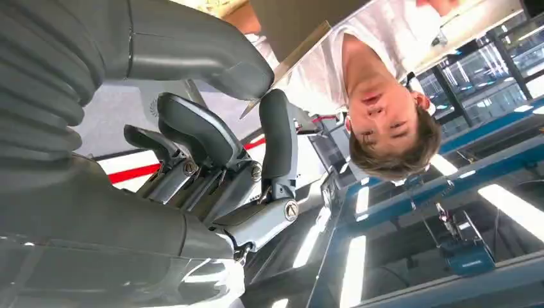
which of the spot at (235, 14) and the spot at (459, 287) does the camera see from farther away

The spot at (459, 287).

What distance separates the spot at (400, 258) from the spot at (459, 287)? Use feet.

4.6 ft.

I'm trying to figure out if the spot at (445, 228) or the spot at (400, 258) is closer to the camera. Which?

The spot at (445, 228).

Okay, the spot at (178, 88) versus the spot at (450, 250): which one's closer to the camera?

The spot at (178, 88).

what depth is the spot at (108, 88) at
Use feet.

6.8 ft.

